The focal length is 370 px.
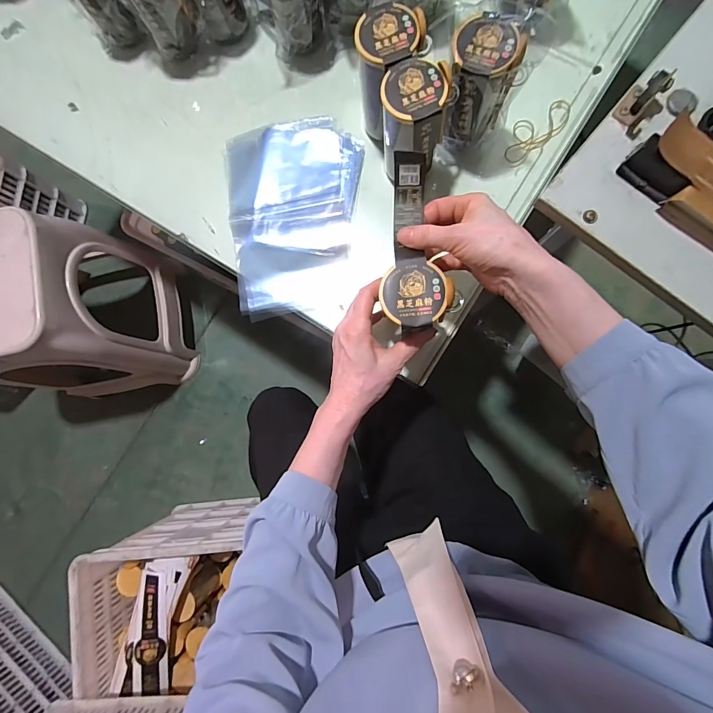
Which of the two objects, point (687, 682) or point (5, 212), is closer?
point (687, 682)

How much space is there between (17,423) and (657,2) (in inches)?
67.16

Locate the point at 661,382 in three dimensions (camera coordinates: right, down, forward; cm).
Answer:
(24.2, 2.1, 29.7)

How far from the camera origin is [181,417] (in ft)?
3.691

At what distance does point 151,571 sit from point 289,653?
61.7 cm

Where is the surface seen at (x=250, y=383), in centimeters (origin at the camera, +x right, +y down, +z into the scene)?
(-31.8, 8.1, 112.5)

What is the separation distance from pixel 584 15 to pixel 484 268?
45.0 cm

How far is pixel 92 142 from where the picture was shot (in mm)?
547

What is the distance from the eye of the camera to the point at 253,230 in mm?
509

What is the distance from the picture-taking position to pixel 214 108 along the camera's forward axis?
0.542 meters

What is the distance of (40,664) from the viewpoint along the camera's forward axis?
1.019 m

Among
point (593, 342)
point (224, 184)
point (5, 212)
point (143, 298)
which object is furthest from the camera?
point (143, 298)

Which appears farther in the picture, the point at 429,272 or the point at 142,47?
the point at 142,47

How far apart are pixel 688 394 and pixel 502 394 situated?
0.783 metres

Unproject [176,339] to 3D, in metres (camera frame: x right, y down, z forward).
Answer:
(-0.498, -0.047, 1.035)

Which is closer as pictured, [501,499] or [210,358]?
[501,499]

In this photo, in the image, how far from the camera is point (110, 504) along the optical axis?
1123 millimetres

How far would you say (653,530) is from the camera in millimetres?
310

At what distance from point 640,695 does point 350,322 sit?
1.090 feet

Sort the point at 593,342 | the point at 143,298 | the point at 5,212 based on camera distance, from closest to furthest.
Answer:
the point at 593,342, the point at 5,212, the point at 143,298

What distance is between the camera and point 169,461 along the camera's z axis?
112.5cm

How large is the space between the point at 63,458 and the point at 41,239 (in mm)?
729

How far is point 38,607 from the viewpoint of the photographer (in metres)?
1.068
